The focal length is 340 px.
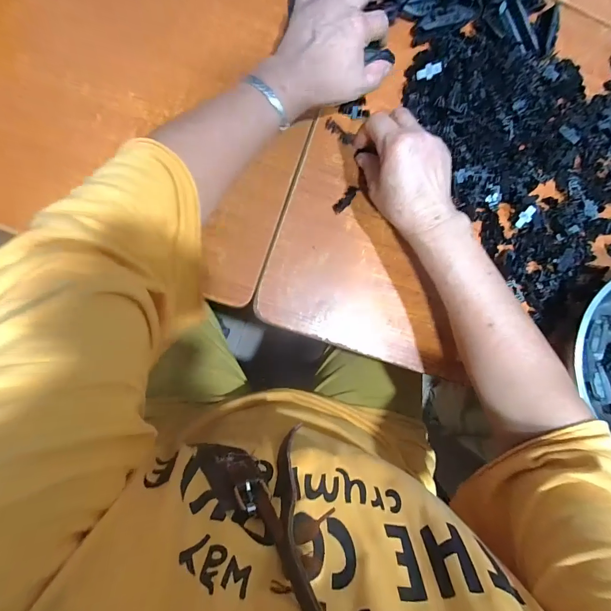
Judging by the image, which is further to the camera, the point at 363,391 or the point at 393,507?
the point at 363,391

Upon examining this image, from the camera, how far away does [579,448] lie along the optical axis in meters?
0.255

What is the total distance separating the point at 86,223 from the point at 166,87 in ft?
0.821

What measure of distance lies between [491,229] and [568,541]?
0.991ft

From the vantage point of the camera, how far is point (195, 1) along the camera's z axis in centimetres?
37.7

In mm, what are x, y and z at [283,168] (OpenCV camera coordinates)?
(-24, -151, 376)

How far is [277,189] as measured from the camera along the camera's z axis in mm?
373

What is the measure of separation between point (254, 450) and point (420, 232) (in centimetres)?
24.2

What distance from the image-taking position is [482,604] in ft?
0.626

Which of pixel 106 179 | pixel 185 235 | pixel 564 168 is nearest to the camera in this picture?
pixel 106 179

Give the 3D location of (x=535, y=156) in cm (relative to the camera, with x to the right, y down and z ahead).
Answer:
(27.0, -17.6, 40.1)

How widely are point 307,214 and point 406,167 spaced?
0.115m

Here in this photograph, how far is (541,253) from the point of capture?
0.395m

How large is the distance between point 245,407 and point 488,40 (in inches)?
20.71

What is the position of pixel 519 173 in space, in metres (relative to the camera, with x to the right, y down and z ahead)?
(0.246, -0.152, 0.391)

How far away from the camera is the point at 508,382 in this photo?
0.289 meters

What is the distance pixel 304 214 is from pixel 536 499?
32.0cm

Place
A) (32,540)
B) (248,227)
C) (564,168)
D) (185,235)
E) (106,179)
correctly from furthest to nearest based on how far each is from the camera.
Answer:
1. (564,168)
2. (248,227)
3. (185,235)
4. (106,179)
5. (32,540)

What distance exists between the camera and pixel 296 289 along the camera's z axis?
370 millimetres

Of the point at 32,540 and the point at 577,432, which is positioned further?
the point at 577,432

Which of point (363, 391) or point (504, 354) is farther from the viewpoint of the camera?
point (363, 391)

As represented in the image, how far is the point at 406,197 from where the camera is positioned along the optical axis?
1.025 feet

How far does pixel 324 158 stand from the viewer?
1.255 feet
